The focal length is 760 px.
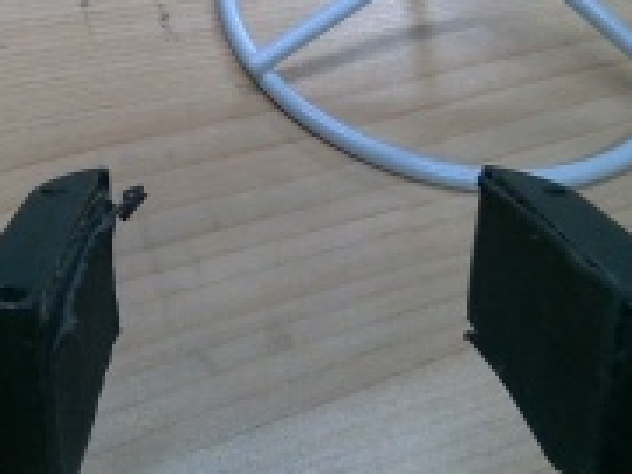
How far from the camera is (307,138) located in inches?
7.57

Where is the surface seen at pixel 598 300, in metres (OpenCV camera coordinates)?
(0.027, 0.006, 0.079)

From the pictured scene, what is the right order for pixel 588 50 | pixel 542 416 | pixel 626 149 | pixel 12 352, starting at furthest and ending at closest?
1. pixel 588 50
2. pixel 626 149
3. pixel 542 416
4. pixel 12 352

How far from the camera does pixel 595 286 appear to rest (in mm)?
80

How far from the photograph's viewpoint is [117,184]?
0.175 meters

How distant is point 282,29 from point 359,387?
0.106m

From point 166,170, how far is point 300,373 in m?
0.059

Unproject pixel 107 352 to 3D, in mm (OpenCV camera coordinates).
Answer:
(-26, 14, 94)

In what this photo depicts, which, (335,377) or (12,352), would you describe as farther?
(335,377)

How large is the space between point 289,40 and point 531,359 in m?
0.124

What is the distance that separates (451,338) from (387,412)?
0.074 ft

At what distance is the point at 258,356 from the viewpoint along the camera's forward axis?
159 millimetres

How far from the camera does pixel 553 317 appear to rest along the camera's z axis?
0.288 feet

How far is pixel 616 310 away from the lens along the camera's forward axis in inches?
3.01

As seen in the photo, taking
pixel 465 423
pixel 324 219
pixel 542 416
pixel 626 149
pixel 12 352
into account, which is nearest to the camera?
pixel 12 352

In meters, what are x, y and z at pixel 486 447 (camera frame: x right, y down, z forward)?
(0.032, 0.040, 0.156)

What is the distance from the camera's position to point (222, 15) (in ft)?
0.674

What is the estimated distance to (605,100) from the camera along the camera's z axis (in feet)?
0.710

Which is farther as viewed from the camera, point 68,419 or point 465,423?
point 465,423

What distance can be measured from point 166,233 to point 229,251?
0.015 meters

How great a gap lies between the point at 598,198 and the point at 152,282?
0.364 ft

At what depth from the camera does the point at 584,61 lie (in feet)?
0.734
